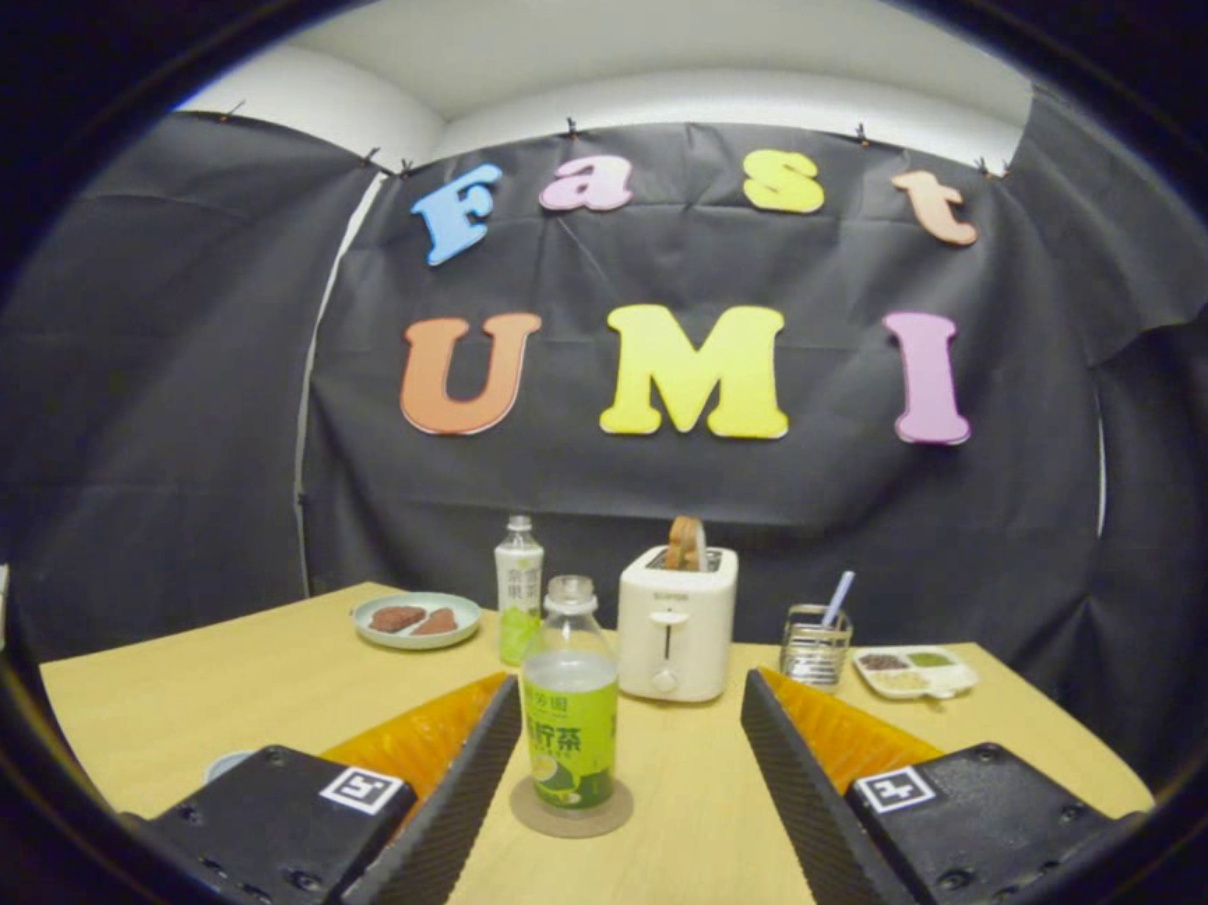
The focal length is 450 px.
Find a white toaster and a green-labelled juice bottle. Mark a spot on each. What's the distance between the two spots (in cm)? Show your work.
White toaster: at (675, 602), depth ≈ 46.0 cm
Green-labelled juice bottle: at (570, 662), depth ≈ 24.2 cm
Difference across the image ≈ 8.0 cm
Depth difference = 46.0 - 24.2 = 21.8 cm
Distance = √(difference across the image² + depth difference²) = √(8.0² + 21.8²) = 23.2 cm
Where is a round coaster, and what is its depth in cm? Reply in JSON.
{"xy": [606, 819], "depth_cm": 24.5}
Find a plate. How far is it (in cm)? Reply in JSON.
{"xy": [428, 599], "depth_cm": 68.0}
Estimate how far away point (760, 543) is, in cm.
72.3
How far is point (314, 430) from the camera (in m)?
0.842
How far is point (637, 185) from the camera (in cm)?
76.7
